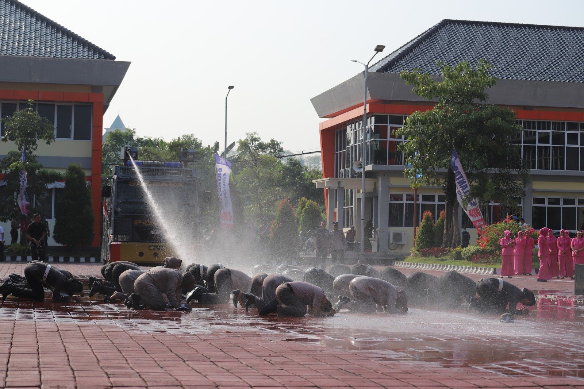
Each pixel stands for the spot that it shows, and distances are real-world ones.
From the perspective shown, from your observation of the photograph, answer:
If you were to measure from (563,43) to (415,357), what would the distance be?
42552 mm

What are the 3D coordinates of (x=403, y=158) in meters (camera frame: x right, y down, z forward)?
(6.19, -1.98, 42.44)

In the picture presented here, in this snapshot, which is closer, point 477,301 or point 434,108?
point 477,301

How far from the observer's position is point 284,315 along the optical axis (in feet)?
36.7

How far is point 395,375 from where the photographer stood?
6.16 meters

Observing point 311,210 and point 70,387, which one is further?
point 311,210

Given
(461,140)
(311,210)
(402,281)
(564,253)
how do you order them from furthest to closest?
1. (311,210)
2. (461,140)
3. (564,253)
4. (402,281)

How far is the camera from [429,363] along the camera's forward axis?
6.84 meters

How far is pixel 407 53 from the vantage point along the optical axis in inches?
1694

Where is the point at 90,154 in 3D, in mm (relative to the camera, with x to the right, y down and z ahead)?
(-9667, -1933, 36531)

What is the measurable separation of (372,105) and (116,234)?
949 inches

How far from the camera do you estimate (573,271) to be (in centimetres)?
2330

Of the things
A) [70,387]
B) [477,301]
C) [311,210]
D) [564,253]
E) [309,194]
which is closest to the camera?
[70,387]

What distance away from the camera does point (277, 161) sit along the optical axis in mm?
71250

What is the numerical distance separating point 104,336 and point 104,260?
51.4 ft

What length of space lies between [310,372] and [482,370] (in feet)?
4.97

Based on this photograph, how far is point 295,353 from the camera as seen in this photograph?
7254mm

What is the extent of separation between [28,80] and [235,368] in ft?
105

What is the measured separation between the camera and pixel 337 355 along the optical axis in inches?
284

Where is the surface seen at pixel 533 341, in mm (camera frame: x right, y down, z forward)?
(2766, 1685, 8742)

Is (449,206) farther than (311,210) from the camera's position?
No

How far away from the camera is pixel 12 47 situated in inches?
1439

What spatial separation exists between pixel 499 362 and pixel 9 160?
28.0 metres
